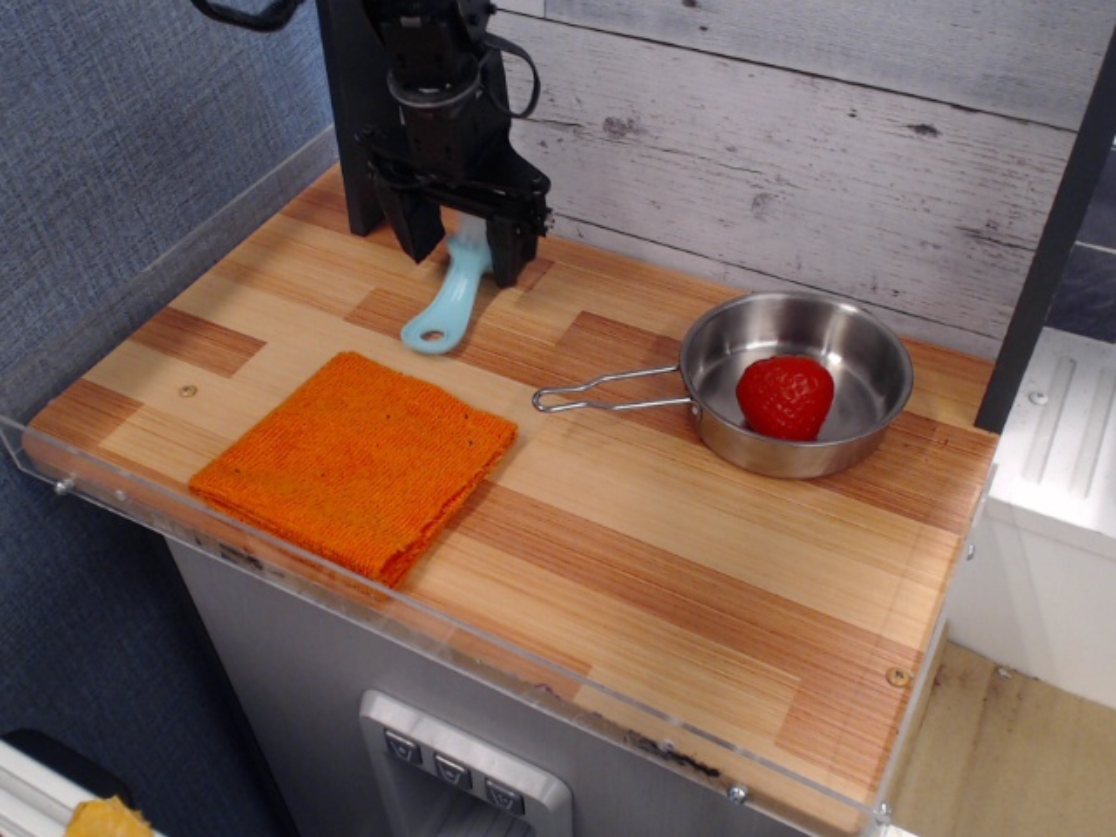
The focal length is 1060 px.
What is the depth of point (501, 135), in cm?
50.5
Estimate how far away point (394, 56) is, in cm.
44.4
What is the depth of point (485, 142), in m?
0.49
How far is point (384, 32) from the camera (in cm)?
44.9
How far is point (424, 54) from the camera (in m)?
0.44
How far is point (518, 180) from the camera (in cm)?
48.6
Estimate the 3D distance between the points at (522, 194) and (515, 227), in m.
0.02
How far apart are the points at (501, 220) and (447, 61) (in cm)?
8.0
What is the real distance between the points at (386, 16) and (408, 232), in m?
0.12
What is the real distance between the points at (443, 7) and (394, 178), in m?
0.10
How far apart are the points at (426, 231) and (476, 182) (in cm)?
7.2
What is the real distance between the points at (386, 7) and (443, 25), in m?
0.04
